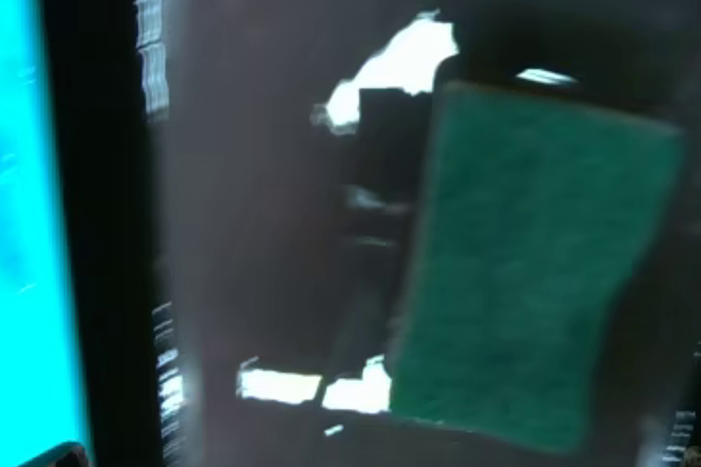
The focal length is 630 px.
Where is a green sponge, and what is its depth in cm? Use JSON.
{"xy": [554, 170], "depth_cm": 17.4}
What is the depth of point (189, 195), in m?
0.19
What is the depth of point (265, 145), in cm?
18.4
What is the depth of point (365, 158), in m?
0.18
